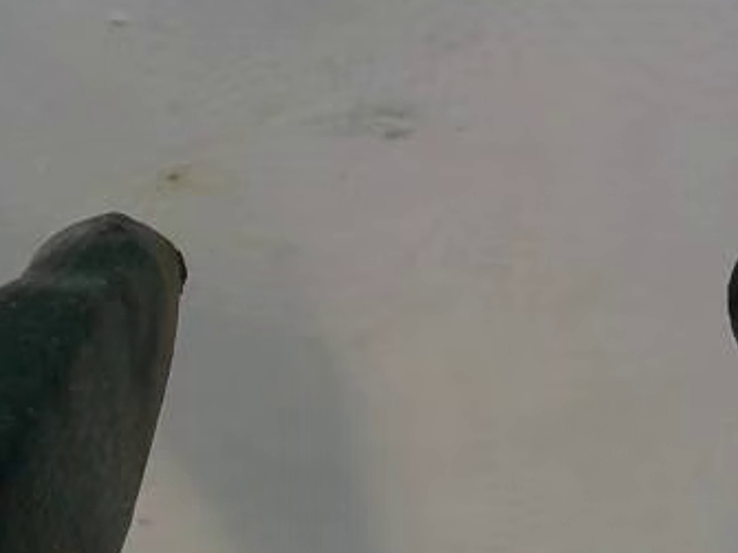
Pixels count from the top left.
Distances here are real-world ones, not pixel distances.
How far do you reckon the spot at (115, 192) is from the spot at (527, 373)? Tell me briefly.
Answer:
About 17.3 cm apart.
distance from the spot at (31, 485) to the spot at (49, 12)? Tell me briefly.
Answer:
About 23.7 cm, straight-line.
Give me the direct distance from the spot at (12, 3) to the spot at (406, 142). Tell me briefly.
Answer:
About 12.8 cm.
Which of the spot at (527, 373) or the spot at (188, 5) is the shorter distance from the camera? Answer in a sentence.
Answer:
The spot at (188, 5) is the nearer one.
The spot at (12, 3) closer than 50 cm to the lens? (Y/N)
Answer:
Y
